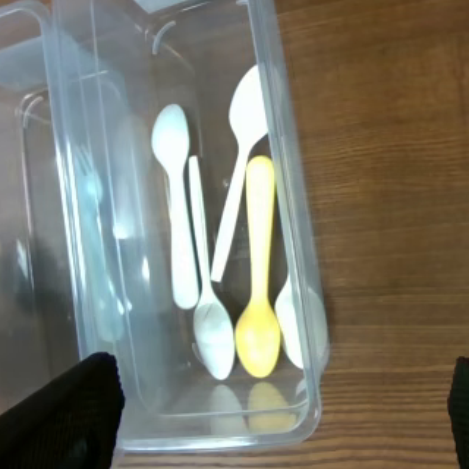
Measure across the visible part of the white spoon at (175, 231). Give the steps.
True size ≈ 15.7 cm
Edge pixels: (168, 106), (180, 306)
Apparent size = sqrt((180 - 168)^2 + (306 - 106)^2) = 200 px
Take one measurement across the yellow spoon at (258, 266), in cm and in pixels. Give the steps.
True size ≈ 15.9 cm
Edge pixels: (258, 157), (258, 377)
Apparent size = 377 - 157 = 220 px
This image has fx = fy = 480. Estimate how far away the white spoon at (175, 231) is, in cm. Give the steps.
Distance = focal length * true size / apparent size = 480 * 15.7 / 200 = 37.7 cm
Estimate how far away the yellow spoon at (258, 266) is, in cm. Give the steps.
Distance = focal length * true size / apparent size = 480 * 15.9 / 220 = 34.7 cm
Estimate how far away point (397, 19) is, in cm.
34.7
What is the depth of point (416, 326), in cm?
32.8
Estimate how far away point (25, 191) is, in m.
0.418
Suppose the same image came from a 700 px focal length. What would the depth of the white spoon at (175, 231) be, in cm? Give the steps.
Distance = focal length * true size / apparent size = 700 * 15.7 / 200 = 55.0 cm
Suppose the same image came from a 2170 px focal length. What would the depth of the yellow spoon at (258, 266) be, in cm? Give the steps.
Distance = focal length * true size / apparent size = 2170 * 15.9 / 220 = 156.8 cm
